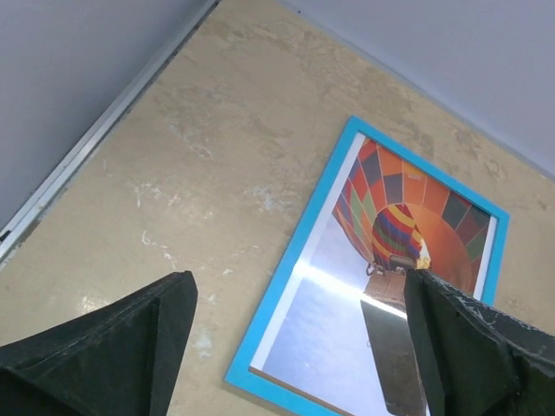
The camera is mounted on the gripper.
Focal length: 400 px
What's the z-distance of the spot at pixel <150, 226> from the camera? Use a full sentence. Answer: The distance between the lens and the spot at pixel <150, 226> is 0.522 metres.
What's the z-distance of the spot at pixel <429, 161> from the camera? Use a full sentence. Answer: The distance between the lens and the spot at pixel <429, 161> is 0.685 metres.
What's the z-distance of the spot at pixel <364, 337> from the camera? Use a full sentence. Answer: The distance between the lens and the spot at pixel <364, 337> is 0.544 metres.
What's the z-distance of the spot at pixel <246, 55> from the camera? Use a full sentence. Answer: The distance between the lens and the spot at pixel <246, 55> is 0.651 metres.
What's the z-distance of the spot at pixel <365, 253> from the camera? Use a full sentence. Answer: The distance between the lens and the spot at pixel <365, 253> is 0.587 metres.
